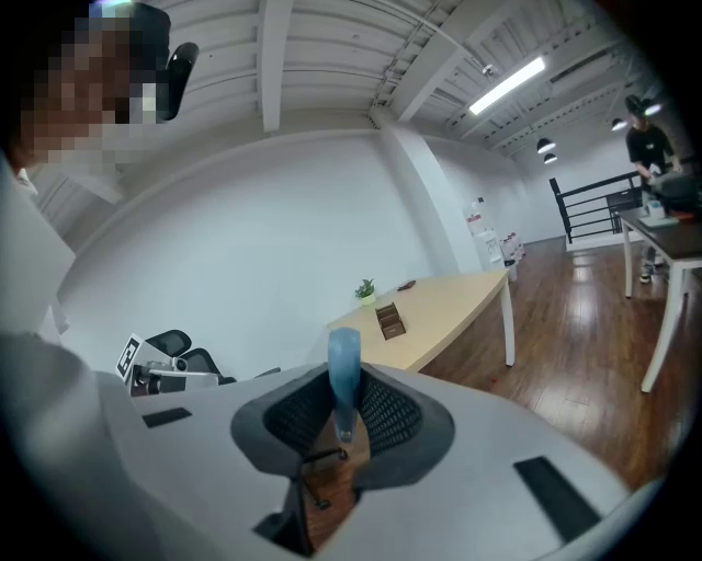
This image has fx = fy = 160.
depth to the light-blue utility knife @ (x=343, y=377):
3.5 in
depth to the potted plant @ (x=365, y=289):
54.2 in
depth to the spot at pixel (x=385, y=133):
56.5 in
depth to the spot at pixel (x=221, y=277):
44.2 in
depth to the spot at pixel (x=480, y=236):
61.7 in
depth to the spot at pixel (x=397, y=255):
60.2 in
